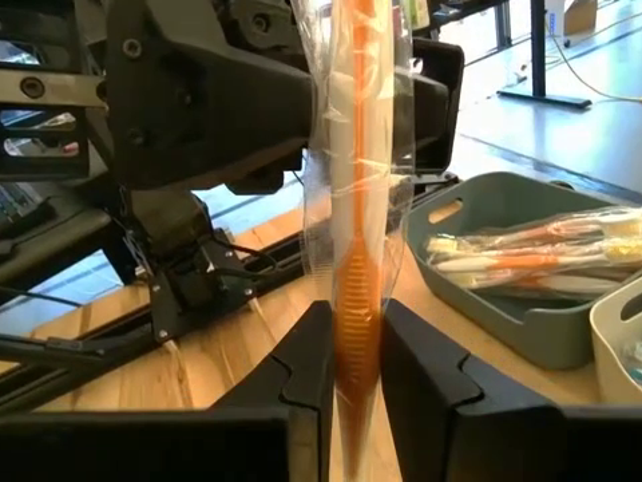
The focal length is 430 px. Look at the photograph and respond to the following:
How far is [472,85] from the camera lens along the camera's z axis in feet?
11.543

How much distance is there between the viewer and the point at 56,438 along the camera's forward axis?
1.35 inches

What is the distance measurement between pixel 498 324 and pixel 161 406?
0.328 metres

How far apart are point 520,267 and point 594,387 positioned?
4.22 inches

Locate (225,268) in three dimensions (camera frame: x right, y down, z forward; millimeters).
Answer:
(-117, 34, 531)

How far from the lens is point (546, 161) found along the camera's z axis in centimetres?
230.3

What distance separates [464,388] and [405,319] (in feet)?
0.094

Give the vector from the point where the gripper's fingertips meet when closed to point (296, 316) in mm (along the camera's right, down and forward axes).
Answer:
(-38, 66, 376)

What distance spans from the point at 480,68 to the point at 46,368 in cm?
399.9

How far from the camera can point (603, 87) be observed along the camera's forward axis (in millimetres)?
2821

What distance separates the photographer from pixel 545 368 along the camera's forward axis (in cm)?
34.7

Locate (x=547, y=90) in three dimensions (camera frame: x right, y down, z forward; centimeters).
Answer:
(160.2, -106.4, 304.3)

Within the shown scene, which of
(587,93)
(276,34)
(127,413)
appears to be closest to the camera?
(127,413)

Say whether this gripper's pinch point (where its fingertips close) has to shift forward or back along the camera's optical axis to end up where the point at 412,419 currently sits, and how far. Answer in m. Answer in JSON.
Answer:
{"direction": "back", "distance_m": 0.035}

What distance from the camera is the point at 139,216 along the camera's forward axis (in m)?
0.439

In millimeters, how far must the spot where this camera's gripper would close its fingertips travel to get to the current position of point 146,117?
86

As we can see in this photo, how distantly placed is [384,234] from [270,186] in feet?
0.226

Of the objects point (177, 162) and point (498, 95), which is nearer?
point (177, 162)

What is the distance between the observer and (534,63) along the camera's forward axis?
9.470 ft

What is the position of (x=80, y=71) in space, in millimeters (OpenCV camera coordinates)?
(-79, -56, 140)

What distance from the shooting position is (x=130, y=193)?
1.446ft

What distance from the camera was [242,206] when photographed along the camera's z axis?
2.832 m

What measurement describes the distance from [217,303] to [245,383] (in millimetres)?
463

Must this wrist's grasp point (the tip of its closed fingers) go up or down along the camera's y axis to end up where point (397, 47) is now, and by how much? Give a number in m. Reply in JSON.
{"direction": "up", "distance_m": 0.057}

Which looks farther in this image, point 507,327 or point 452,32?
point 452,32

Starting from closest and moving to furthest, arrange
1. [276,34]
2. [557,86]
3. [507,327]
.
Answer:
[276,34] < [507,327] < [557,86]

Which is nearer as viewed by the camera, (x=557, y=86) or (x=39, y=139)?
(x=39, y=139)
